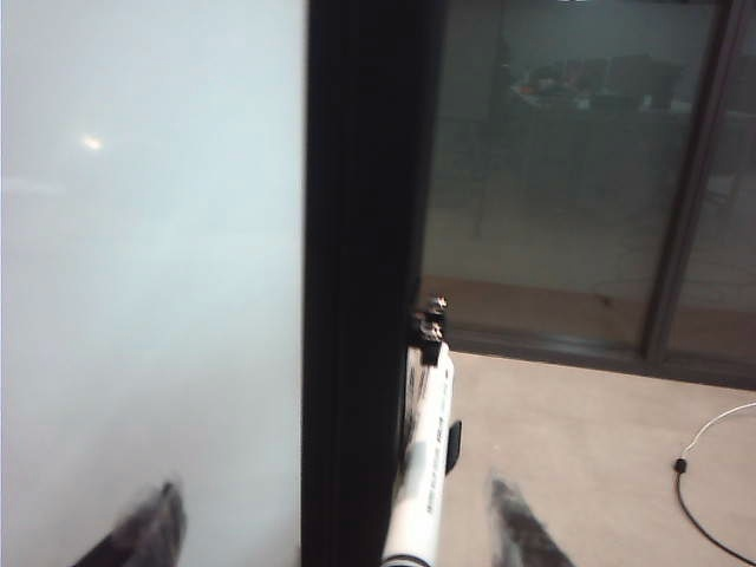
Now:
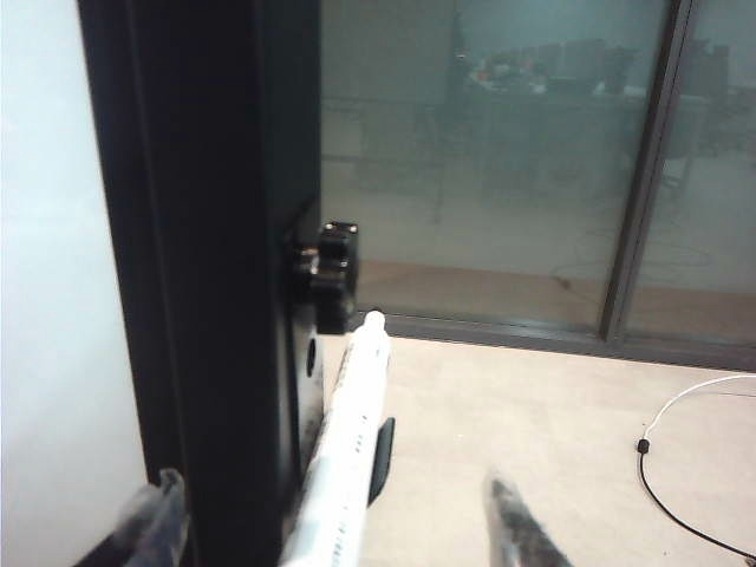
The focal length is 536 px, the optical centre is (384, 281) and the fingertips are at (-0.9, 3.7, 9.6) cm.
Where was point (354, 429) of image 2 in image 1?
[435, 426]
